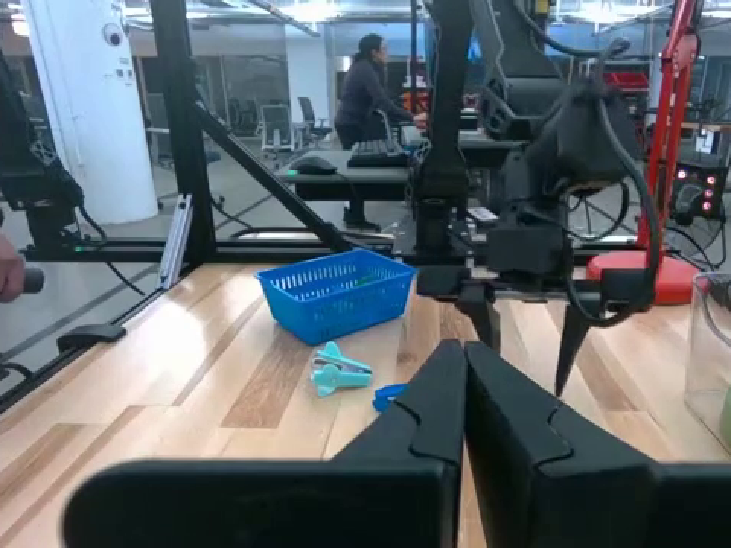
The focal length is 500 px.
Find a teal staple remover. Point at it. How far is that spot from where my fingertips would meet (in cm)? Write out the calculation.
Where the fingertips would meet: at (468, 362), depth: about 10.9 cm
Teal staple remover: at (340, 372), depth: about 43.4 cm
Forward = object depth - fingertip depth = 43.4 - 10.9 = 32.5 cm
Right of the fingertips: about -8.0 cm
Down from the fingertips: about 6.3 cm
Total distance = sqrt(forward^2 + right^2 + down^2) = sqrt(32.5^2 + (-8.0)^2 + 6.3^2) = 34.1 cm
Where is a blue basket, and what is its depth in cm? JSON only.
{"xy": [335, 294], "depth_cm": 50.0}
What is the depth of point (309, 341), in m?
0.510
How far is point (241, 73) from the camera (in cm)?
411.5
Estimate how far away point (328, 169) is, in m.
1.164
